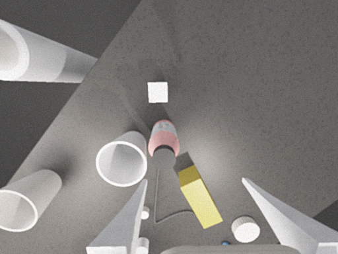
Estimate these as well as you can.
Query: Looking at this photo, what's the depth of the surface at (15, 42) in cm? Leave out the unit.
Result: 23.0
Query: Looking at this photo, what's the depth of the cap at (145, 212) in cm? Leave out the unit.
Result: 33.1
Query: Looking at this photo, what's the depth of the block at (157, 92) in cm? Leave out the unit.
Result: 23.4
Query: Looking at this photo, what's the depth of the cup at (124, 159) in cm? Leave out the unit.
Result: 28.1
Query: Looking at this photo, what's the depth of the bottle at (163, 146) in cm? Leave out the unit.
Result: 18.6
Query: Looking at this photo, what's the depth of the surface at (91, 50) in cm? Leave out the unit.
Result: 104.4
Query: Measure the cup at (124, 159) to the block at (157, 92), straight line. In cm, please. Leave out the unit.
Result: 14.4
